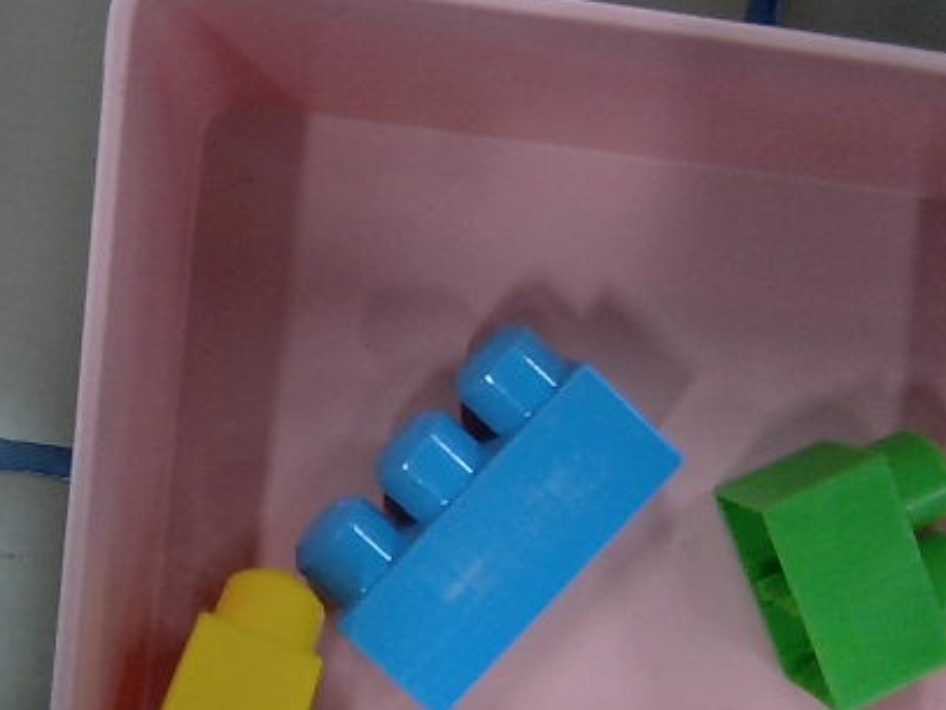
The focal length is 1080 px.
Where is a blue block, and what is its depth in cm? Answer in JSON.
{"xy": [513, 508], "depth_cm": 28.0}
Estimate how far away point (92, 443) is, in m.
0.202
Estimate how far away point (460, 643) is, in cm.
28.2
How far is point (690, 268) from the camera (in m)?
0.314
